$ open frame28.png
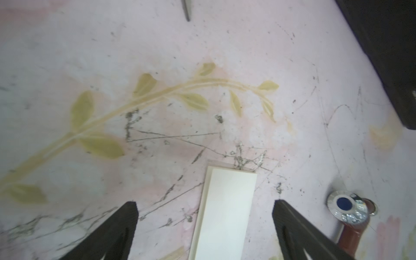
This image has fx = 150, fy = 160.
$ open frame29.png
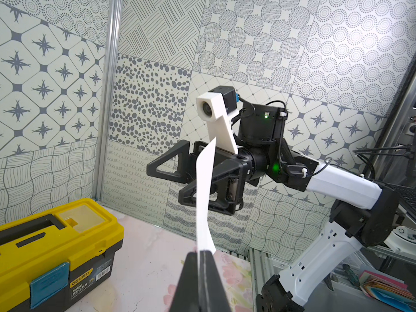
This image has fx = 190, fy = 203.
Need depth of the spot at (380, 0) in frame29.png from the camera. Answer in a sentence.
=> The depth at the spot at (380, 0) in frame29.png is 59 cm.
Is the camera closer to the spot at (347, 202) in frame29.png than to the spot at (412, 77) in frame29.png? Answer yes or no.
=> yes
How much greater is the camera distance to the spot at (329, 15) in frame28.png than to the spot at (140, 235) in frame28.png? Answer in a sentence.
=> Depth-wise, the spot at (329, 15) in frame28.png exceeds the spot at (140, 235) in frame28.png by 8 cm.
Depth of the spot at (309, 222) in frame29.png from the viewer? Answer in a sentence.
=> The distance between the lens and the spot at (309, 222) in frame29.png is 78 cm.
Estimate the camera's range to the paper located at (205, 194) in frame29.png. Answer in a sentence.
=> The camera is separated from the paper located at (205, 194) in frame29.png by 12 cm.
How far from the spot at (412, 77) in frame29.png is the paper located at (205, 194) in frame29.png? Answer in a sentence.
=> A string stretched from the paper located at (205, 194) in frame29.png to the spot at (412, 77) in frame29.png would measure 82 cm.
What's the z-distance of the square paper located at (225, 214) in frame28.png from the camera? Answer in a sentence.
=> The camera is separated from the square paper located at (225, 214) in frame28.png by 15 cm.
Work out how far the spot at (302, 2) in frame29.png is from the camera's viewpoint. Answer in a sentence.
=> The spot at (302, 2) in frame29.png is at a depth of 62 cm.
